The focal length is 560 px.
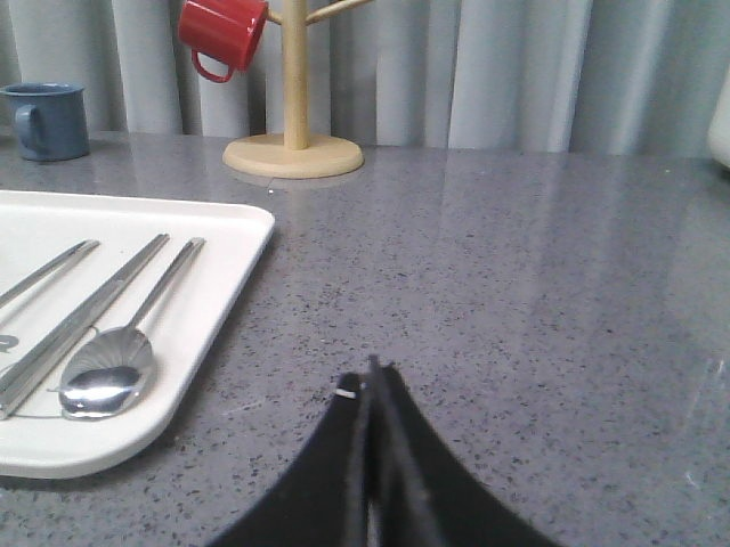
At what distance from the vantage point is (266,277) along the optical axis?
356 mm

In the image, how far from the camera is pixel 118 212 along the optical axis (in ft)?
1.469

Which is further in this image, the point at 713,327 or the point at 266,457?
the point at 713,327

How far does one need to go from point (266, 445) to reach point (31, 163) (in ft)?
1.587

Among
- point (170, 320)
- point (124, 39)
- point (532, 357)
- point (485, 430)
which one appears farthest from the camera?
point (124, 39)

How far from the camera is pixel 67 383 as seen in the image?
0.810 feet

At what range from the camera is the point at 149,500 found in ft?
0.649

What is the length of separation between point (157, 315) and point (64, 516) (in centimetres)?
13.3

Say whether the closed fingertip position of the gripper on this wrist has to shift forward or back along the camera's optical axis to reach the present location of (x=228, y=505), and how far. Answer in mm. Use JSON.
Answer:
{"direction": "forward", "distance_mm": 81}

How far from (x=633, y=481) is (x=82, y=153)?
1.953 ft

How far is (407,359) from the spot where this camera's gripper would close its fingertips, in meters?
0.164

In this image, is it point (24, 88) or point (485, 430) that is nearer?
point (485, 430)

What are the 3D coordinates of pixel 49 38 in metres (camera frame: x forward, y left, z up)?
(0.685, 0.377, 0.269)

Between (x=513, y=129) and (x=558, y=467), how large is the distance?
55.2 cm

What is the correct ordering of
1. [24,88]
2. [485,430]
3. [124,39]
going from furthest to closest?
1. [124,39]
2. [24,88]
3. [485,430]

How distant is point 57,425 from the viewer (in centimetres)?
23.0

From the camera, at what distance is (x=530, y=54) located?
66.3 cm

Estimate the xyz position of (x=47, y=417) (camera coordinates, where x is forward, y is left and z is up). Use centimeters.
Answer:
(23.4, 12.9, -6.5)

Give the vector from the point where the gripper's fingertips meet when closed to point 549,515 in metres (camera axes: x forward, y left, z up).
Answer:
(0.080, -0.062, -0.057)

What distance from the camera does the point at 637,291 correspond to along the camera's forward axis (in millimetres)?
355

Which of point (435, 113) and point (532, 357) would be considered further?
point (435, 113)

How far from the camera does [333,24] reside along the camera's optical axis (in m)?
0.665

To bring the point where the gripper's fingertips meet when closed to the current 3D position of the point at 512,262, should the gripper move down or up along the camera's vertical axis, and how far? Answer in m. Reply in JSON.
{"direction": "up", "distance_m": 0.030}

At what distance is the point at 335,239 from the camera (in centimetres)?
41.6

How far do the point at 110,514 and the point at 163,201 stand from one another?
11.53 inches

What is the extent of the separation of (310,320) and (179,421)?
0.310 ft

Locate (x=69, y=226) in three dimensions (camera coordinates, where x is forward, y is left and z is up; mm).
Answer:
(421, 217, 25)
